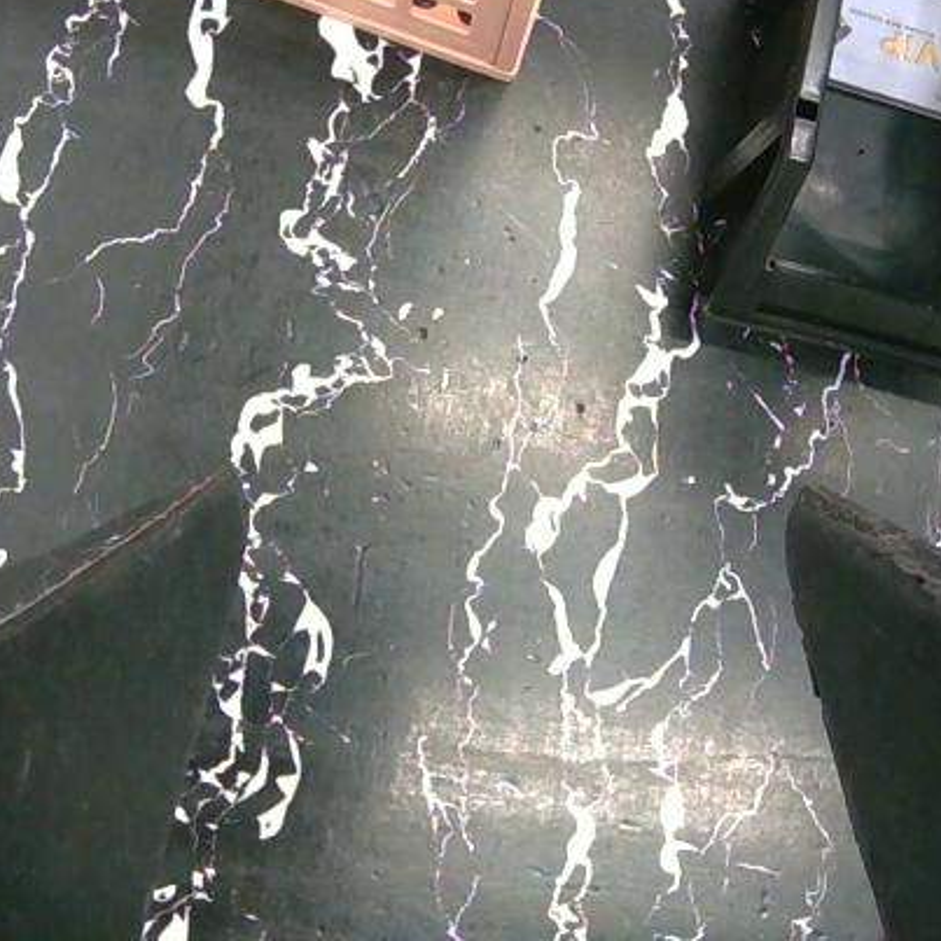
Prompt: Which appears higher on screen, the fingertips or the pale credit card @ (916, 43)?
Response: the pale credit card @ (916, 43)

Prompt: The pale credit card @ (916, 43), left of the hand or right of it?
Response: right

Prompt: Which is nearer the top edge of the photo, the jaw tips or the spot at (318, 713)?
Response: the jaw tips

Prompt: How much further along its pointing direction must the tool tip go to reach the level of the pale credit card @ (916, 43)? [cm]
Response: 26.8

